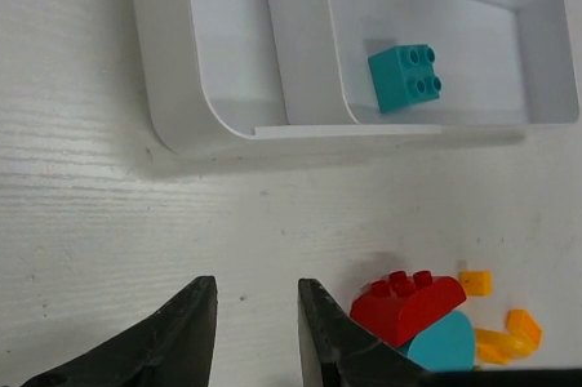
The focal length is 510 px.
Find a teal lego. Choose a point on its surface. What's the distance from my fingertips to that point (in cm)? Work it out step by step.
Where the fingertips would meet: at (263, 289), depth ~ 14.9 cm
Teal lego: at (404, 79), depth ~ 26.5 cm
Forward = object depth - fingertip depth = 26.5 - 14.9 = 11.6 cm
Right of the fingertips ~ 7.0 cm
Down from the fingertips ~ -9.8 cm
Distance = sqrt(forward**2 + right**2 + down**2) = sqrt(11.6**2 + 7.0**2 + (-9.8)**2) = 16.7 cm
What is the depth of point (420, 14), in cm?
31.3
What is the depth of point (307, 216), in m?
0.25
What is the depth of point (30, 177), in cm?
17.1
